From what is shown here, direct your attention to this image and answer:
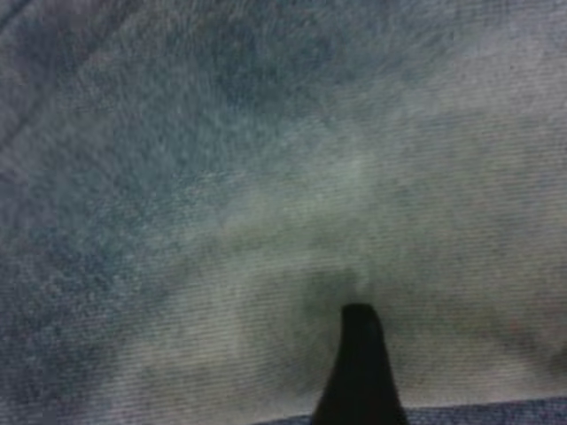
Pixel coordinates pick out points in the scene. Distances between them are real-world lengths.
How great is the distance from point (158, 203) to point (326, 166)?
0.041 meters

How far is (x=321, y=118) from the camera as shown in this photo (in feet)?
0.428

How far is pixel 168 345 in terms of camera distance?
127 mm

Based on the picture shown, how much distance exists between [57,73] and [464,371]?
117mm

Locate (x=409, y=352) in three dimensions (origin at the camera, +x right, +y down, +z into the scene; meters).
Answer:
(0.028, 0.031, 0.127)

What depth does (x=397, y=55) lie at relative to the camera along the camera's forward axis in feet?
0.419

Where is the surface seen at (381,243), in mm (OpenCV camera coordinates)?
(22, 6, 127)

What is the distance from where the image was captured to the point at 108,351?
127mm

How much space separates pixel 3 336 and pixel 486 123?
0.402 feet

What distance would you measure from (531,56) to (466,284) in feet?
0.179

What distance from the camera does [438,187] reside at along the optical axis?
5.04 inches

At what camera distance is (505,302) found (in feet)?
0.415

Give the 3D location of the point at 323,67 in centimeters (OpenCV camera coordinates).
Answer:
(0.8, -3.6, 12.9)

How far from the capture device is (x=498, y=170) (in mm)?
127

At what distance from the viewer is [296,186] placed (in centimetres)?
12.8

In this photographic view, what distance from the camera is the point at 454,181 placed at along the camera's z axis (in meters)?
0.128

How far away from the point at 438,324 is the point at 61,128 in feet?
0.326
